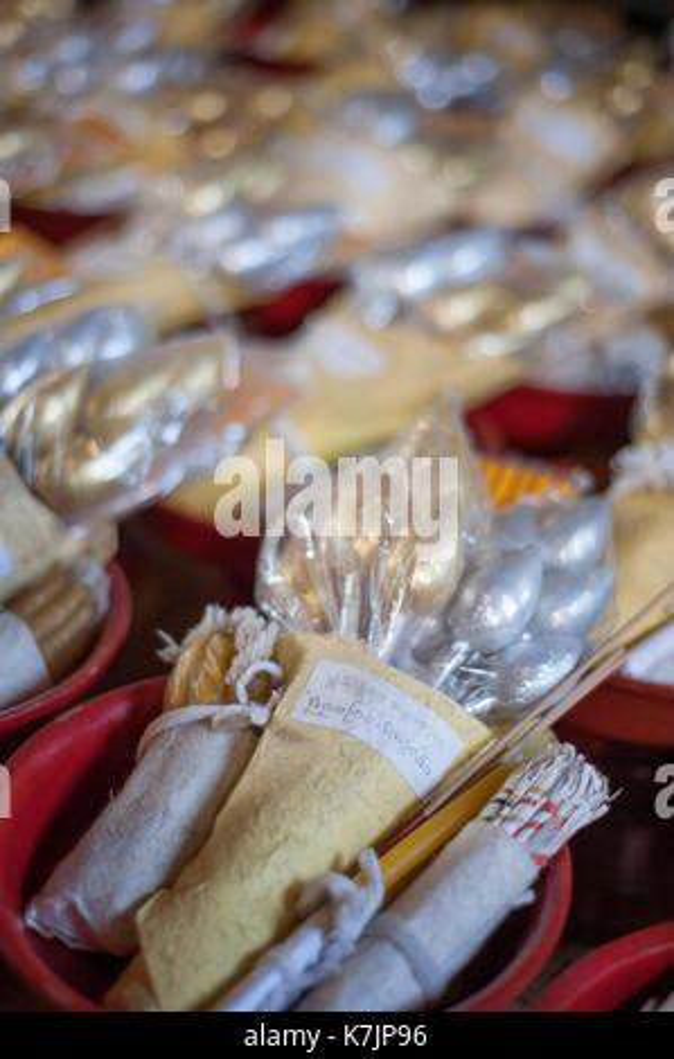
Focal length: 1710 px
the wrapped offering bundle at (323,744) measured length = 27.1 cm
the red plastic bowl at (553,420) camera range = 120.5 cm
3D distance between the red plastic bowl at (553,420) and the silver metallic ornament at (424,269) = 16.7 cm
